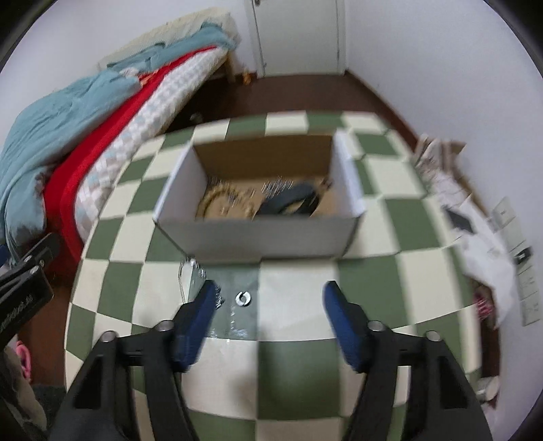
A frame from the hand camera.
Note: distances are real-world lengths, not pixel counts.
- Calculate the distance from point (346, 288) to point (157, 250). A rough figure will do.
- 227 mm
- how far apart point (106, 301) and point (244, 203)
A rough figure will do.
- Somewhere around 234 mm.
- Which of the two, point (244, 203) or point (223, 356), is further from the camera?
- point (244, 203)
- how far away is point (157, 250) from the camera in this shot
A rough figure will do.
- Roughly 240 mm.
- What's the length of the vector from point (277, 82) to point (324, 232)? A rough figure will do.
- Roughly 2065 mm.
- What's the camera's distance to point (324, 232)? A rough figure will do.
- Somewhere near 172 mm.
